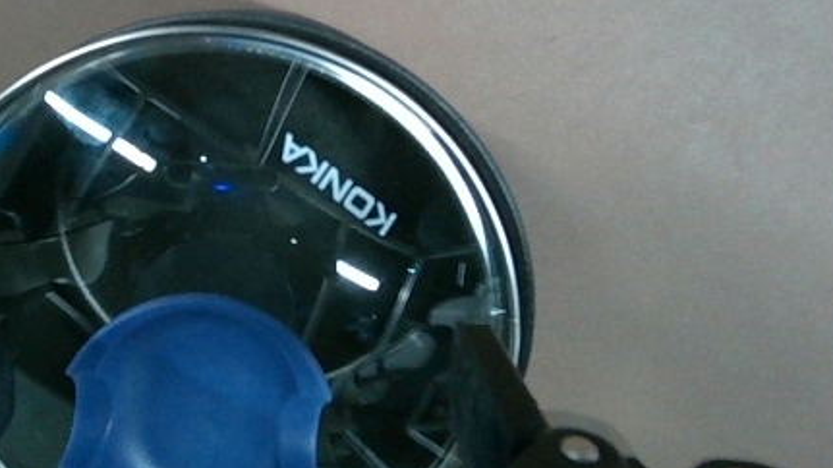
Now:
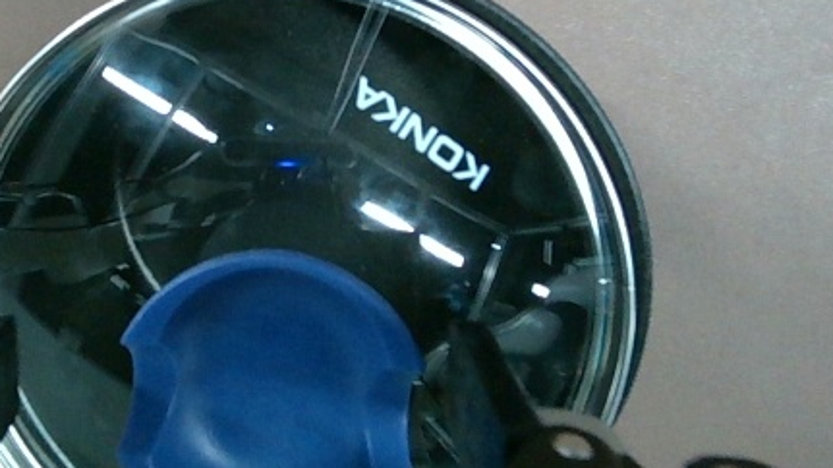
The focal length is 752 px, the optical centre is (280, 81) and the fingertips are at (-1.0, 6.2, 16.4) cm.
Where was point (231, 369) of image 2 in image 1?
[165, 396]
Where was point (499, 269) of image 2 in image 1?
[413, 291]
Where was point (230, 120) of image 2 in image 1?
[167, 148]
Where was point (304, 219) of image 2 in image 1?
[234, 245]
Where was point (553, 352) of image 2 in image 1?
[428, 369]
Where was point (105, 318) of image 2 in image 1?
[41, 331]
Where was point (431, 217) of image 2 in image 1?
[350, 245]
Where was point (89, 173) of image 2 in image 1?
[31, 191]
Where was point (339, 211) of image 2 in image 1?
[266, 234]
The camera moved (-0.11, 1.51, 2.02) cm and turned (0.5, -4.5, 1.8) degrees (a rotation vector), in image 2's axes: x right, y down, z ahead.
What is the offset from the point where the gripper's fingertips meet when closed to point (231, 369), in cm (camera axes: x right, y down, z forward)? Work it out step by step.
Same point in image 1: (165, 396)
Lens distortion: small
Corrected for the turn = (165, 396) rotated by (-0.5, 4.5, -1.8) degrees = (234, 404)
Parallax in y = 404 - 369 = 35 px
Pixels from centre = 404 - 81 = 323 px
Depth = (focal length * move down - pixels from centre * move ahead) / parallax = (752 * 1.51 - 323 * 2.02) / 35 = (1135.52 - 652.46) / 35 = 483.06 / 35 = 13.8 cm
Right of the camera = (x - centre x) * depth / focal length = (231 - 280) * 13.8 / 752 = -0.9 cm
Down from the camera = (y - centre y) * depth / focal length = (369 - 81) * 13.8 / 752 = 5.3 cm
From the fingertips = (right, down, depth) - fingertips = (-0.9, 5.3, 13.8) - (-1.0, 6.2, 16.4) = (0.1, -0.9, -2.6) cm
Would the fingertips close on that exact spot? maybe
